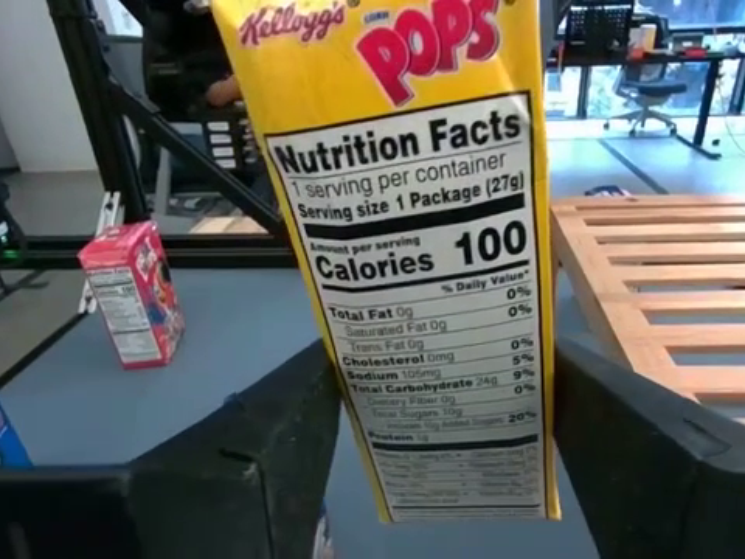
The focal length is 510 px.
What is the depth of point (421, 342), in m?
0.090
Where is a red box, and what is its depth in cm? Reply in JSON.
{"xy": [124, 263], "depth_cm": 42.2}
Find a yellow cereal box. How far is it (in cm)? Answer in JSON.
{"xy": [390, 86], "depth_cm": 7.2}
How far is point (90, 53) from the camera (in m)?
0.536
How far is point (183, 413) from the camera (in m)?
0.417
